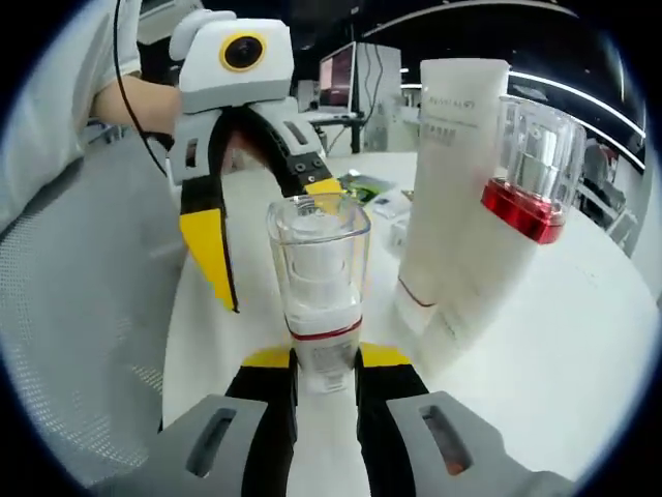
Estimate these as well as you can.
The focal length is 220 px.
distance from camera to the spot at pixel 211,355, in centimeters? -> 14.4
The spot at pixel 224,139: less than 6 centimeters from camera? (yes/no) -> No.
The spot at pixel 176,376 is how far from the spot at pixel 211,355, in centimeters? -> 3.9
What's the camera depth reading for the spot at pixel 278,174, in centimeters? -> 12.6
Along the optical axis, what's the offset from the spot at pixel 314,188 to the spot at pixel 407,253, in centimeters? -> 3.5
which is nearer, the spot at pixel 404,123 or the spot at pixel 176,376 -> spot at pixel 176,376
